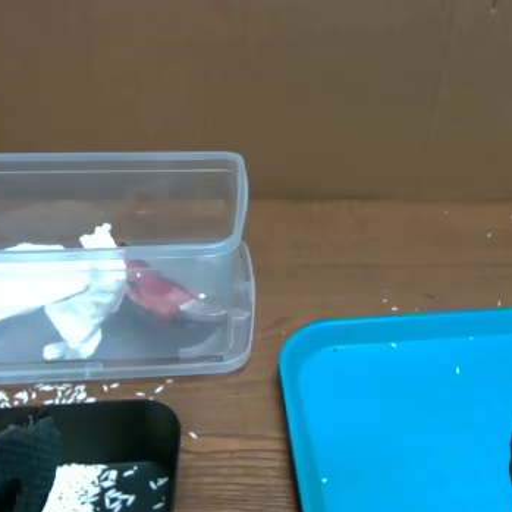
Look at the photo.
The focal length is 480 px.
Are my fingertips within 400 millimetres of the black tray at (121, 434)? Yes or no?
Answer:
yes
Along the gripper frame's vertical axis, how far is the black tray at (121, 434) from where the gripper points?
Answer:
down by 133 millimetres
